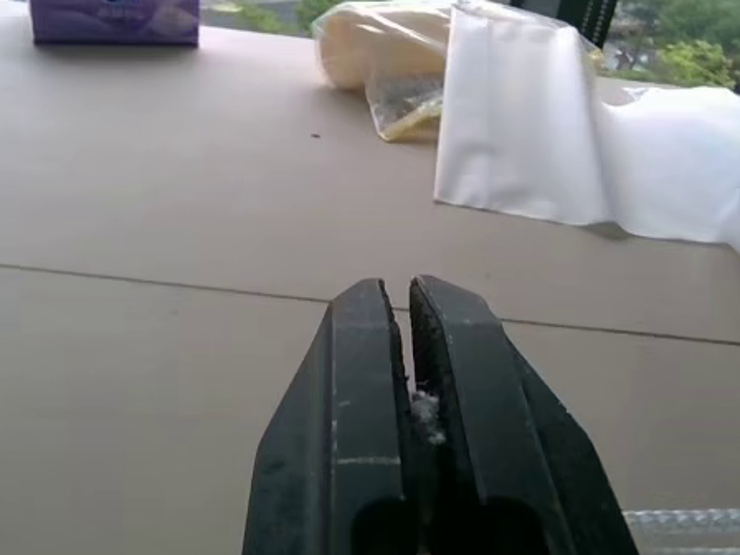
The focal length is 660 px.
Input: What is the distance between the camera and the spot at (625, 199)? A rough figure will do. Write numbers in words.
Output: Thirty-three centimetres
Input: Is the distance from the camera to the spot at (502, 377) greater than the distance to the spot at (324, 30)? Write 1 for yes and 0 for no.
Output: 0
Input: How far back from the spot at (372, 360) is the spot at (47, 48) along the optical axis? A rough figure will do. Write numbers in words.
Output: Thirty-five centimetres
